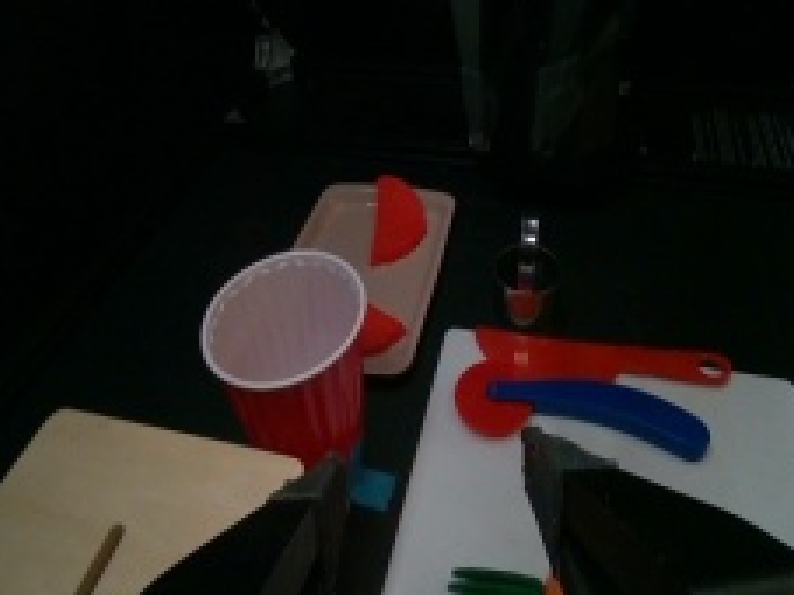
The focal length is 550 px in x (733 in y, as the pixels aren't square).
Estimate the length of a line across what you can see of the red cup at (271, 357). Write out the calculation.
Actual size ~ 8.7 cm
Opposite edges: (204, 355), (361, 360)
Apparent size = sqrt((361 - 204)**2 + (360 - 355)**2) = 157 px
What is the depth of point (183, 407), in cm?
42.4
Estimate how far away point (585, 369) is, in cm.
42.3
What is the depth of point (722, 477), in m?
0.365
